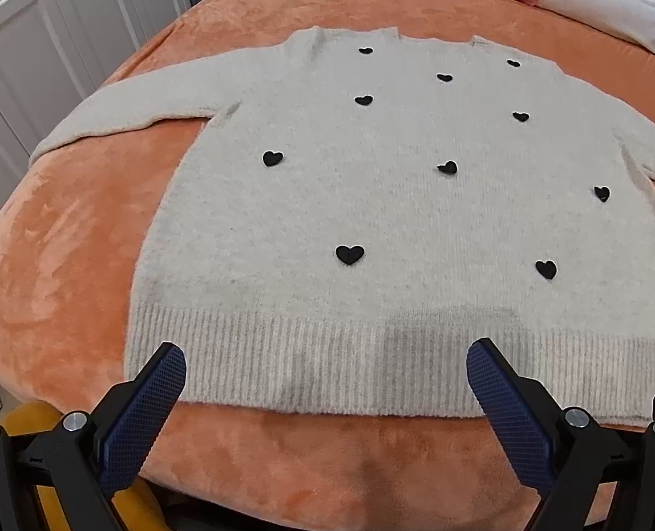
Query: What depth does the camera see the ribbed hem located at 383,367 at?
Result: Its depth is about 8.1 inches.
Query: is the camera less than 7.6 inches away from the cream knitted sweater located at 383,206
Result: no
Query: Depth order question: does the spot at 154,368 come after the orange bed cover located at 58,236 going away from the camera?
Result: no
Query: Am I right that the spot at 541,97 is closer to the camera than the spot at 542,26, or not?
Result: yes
